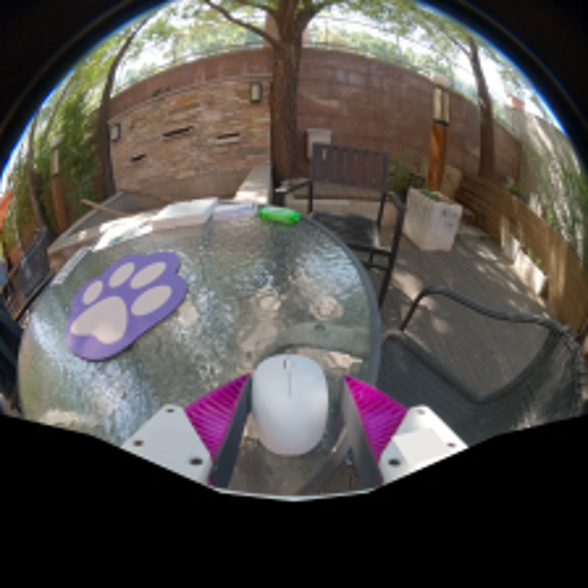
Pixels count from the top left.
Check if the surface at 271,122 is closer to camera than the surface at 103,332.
No

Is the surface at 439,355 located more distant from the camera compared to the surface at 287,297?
Yes

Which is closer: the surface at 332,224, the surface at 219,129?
surface at 332,224

